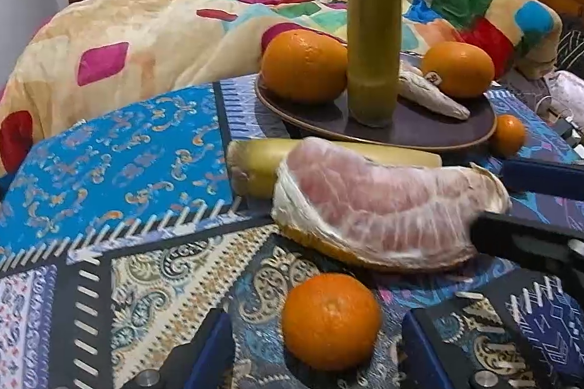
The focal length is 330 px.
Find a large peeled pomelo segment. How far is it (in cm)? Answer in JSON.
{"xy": [386, 212], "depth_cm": 13.7}
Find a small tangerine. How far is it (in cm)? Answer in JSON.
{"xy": [330, 320], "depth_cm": 10.5}
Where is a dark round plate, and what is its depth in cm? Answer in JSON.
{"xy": [423, 130], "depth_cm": 21.9}
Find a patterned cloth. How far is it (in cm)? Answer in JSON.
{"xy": [105, 186], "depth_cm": 18.2}
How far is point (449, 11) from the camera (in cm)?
59.7
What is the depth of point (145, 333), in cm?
12.4
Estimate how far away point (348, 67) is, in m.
0.194
